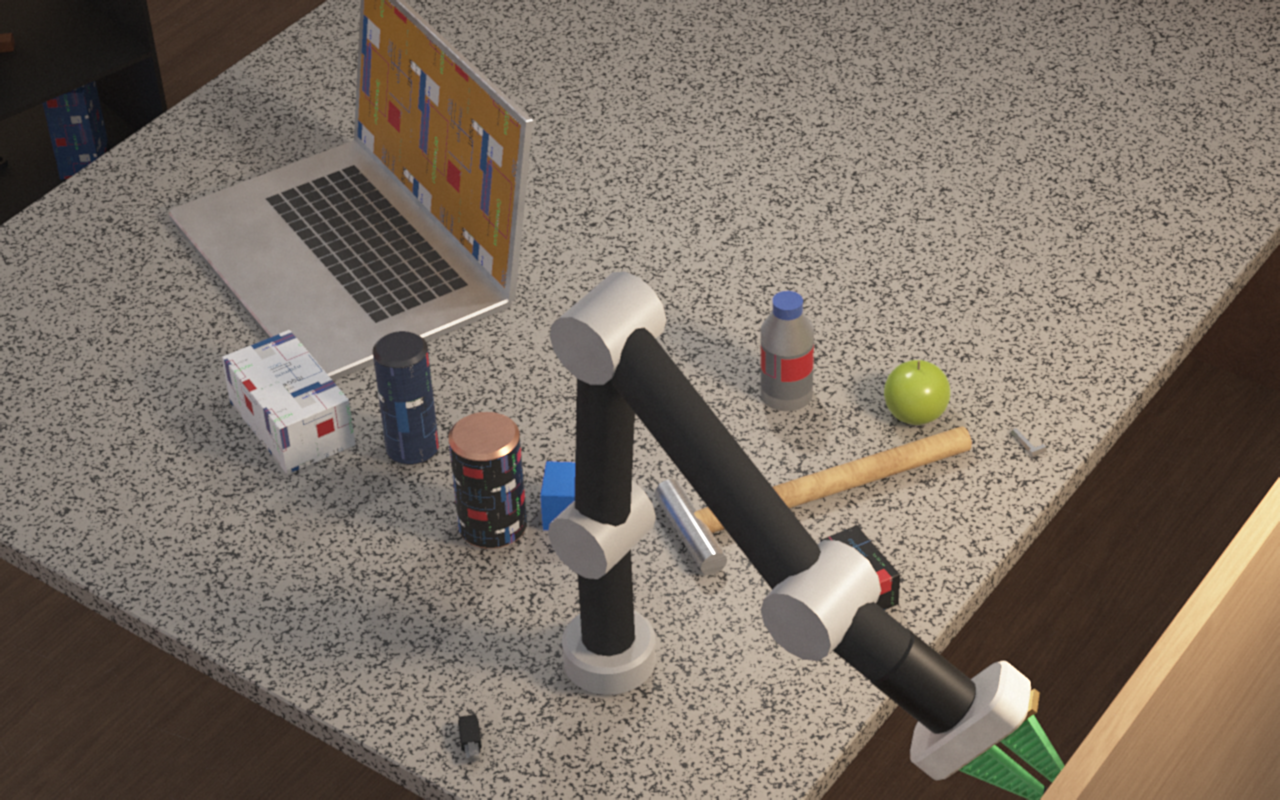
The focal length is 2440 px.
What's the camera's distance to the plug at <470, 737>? 6.9 feet
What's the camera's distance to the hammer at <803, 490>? 7.6 feet
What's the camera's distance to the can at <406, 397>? 7.7 feet
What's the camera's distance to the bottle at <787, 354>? 7.8 feet
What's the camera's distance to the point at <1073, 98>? 9.3 feet
